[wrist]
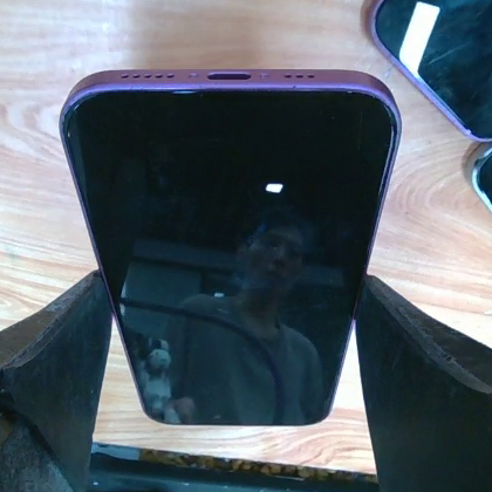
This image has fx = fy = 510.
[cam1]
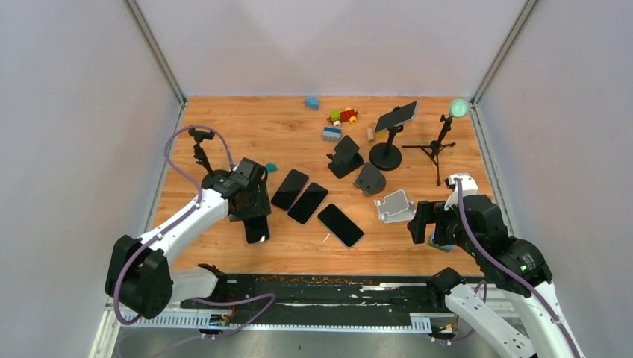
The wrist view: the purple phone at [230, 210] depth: 11.7 centimetres
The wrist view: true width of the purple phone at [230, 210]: 6.8 centimetres
